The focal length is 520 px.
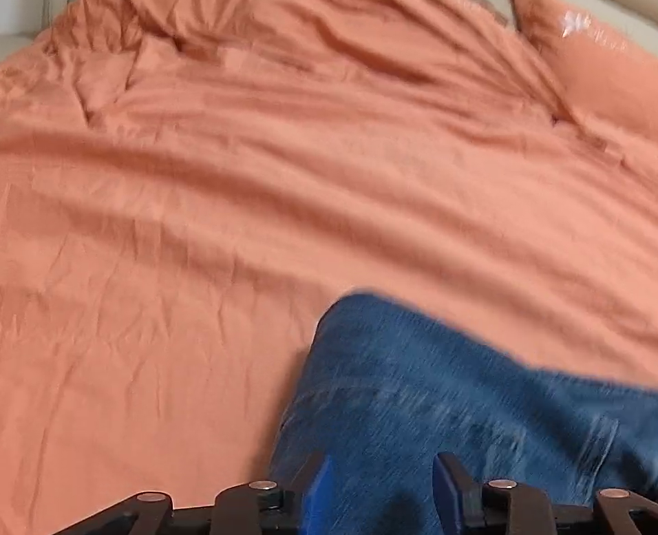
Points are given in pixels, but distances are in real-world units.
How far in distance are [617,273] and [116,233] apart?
0.46 metres

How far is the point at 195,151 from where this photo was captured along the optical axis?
45.4 cm

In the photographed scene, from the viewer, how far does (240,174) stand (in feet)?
1.32

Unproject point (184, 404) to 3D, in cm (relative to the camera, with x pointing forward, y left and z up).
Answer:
(24.4, 7.3, -6.6)

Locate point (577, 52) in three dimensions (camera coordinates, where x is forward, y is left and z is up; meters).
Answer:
(1.046, -0.565, 0.531)

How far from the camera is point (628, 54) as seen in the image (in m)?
1.07

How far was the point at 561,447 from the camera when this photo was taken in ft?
0.64

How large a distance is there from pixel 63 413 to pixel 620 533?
0.24 meters

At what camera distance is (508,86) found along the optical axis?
0.91 m

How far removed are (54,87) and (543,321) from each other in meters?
0.60

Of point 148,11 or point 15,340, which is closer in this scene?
point 15,340

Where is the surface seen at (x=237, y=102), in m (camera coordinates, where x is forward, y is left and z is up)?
(0.586, 0.111, 0.197)

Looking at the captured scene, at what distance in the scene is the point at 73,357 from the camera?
0.25m

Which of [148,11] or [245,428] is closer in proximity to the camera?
[245,428]

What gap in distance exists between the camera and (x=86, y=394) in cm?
23.3

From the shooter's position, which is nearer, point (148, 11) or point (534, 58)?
point (148, 11)

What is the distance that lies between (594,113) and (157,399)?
114.6cm

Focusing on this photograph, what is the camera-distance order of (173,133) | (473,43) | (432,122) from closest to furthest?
(173,133) < (432,122) < (473,43)

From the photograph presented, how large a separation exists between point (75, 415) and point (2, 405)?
0.04 meters

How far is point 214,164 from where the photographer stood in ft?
1.33

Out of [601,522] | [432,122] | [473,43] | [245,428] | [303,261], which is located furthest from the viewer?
[473,43]

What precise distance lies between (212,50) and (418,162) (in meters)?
0.40

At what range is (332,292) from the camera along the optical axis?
33.2 cm
